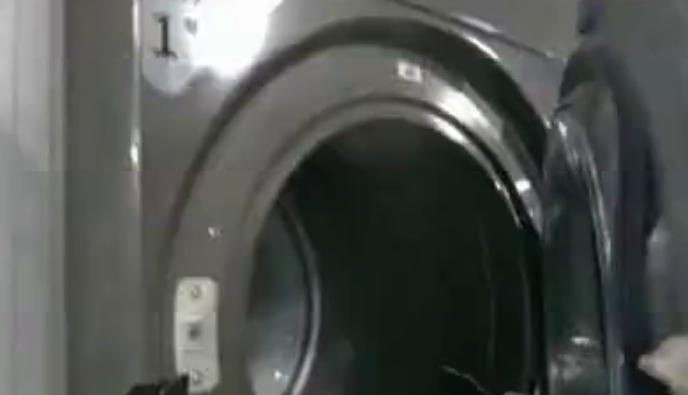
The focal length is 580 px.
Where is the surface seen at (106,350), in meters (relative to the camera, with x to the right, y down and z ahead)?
(-0.170, 0.109, 0.397)

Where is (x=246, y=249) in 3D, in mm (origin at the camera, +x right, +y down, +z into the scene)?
(-82, 43, 476)

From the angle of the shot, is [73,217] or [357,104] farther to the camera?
[357,104]

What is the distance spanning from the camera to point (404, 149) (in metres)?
0.644

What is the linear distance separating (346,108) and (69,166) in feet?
0.848

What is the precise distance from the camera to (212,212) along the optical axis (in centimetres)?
45.8

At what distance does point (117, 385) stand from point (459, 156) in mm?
423

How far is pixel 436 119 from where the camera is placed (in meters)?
0.632

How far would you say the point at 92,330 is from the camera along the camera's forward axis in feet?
1.305

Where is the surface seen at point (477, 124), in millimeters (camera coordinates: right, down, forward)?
(144, -78, 661)

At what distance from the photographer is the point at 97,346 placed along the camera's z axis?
15.60 inches

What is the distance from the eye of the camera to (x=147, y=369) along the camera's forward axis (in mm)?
404

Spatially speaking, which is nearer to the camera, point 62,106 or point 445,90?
point 62,106

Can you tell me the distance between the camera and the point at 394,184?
26.29 inches

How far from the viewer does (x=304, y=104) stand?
0.530 m

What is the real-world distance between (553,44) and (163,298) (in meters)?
0.555

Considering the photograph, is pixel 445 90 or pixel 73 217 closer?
pixel 73 217

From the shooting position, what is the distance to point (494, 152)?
66.6 centimetres

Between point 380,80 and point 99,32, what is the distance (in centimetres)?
26.6

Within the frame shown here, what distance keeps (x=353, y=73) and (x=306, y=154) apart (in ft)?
0.321

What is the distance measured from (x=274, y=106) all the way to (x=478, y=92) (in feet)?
0.893
